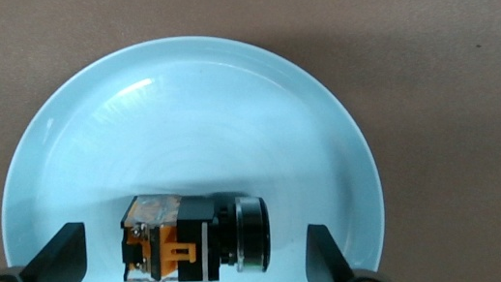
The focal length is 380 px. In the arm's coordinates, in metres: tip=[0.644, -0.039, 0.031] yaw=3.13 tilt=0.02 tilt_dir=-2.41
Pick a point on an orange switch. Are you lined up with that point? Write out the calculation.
Orange switch: pixel (194, 239)
Where the gripper would land: (196, 244)
Gap right in the picture ≈ -0.001 m
Gap up in the picture ≈ 0.002 m
Picture right, in the arm's axes = (cos(yaw), sin(yaw)) = (cos(3.13), sin(3.13)) = (-1.000, 0.012)
Picture up, in the arm's axes = (-sin(yaw), cos(yaw)) = (-0.012, -1.000)
Move = gap right × picture right + gap up × picture up = -0.001 × (-1.000, 0.012) + 0.002 × (-0.012, -1.000) = (0.001, -0.002) m
New position = tip + move = (0.644, -0.039) + (0.001, -0.002) = (0.645, -0.041) m
Distance to move = √(0.001² + (-0.002)²) = 0.002 m
Lined up (within 0.02 m)? 0.002 < 0.02, so yes
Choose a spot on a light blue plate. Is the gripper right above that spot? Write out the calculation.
Light blue plate: pixel (188, 100)
Where the gripper would land: (196, 244)
Gap right in the picture ≈ -0.004 m
Gap up in the picture ≈ 0.062 m
Picture right, in the arm's axes = (cos(yaw), sin(yaw)) = (cos(3.13), sin(3.13)) = (-1.000, 0.012)
Picture up, in the arm's axes = (-sin(yaw), cos(yaw)) = (-0.012, -1.000)
Move = gap right × picture right + gap up × picture up = -0.004 × (-1.000, 0.012) + 0.062 × (-0.012, -1.000) = (0.003, -0.062) m
New position = tip + move = (0.644, -0.039) + (0.003, -0.062) = (0.647, -0.101) m
Distance to move = √(0.003² + (-0.062)²) = 0.062 m
Lined up (within 0.02 m)? 0.062 ≥ 0.02, so no
